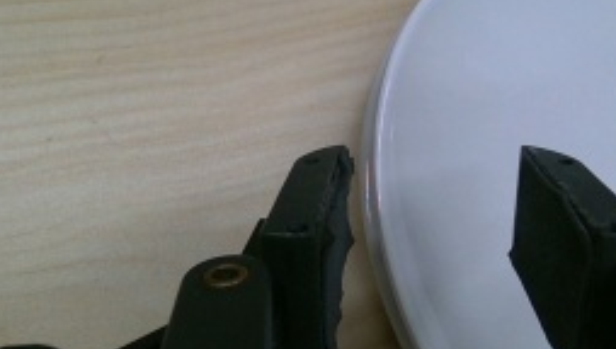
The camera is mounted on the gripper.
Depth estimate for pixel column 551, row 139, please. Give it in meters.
0.158 metres
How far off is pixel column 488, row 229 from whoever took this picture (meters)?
0.130 metres
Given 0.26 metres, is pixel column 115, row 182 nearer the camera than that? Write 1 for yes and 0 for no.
1
